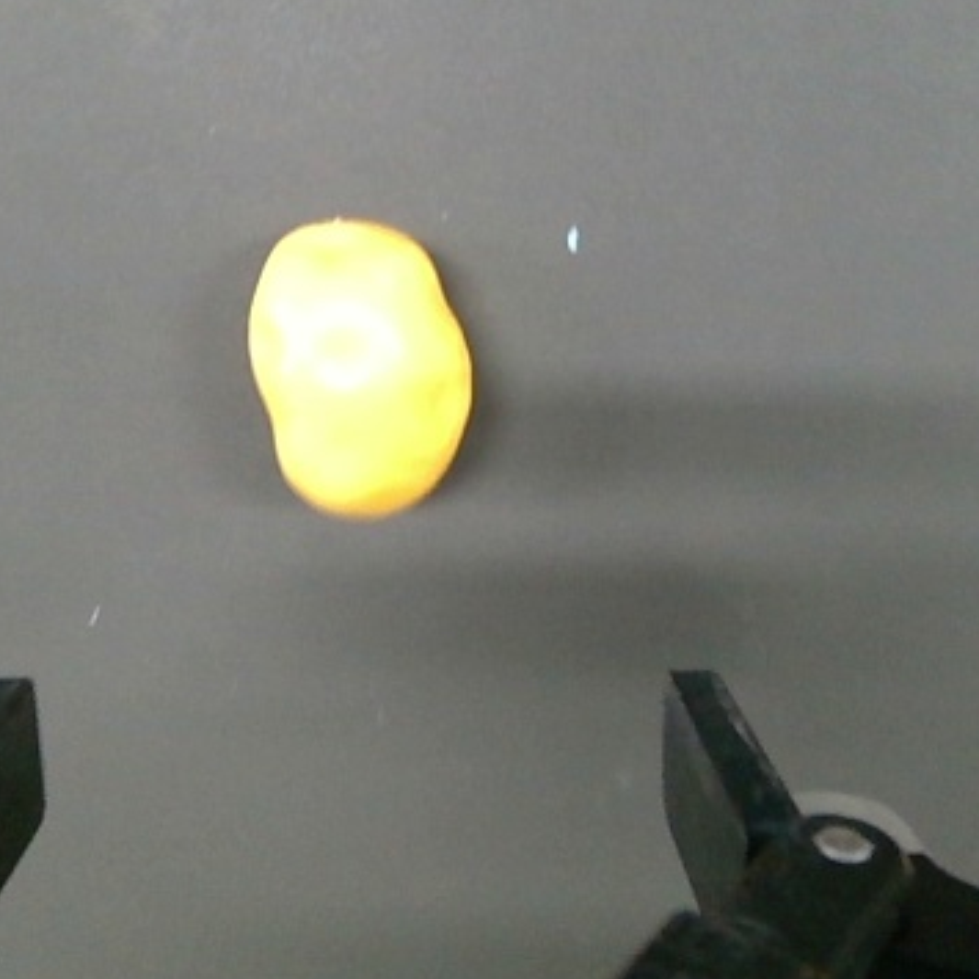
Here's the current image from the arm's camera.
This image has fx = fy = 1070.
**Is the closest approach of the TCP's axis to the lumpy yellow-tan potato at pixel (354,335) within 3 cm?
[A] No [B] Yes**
[A]

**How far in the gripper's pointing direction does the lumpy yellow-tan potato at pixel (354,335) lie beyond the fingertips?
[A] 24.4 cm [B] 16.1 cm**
[B]

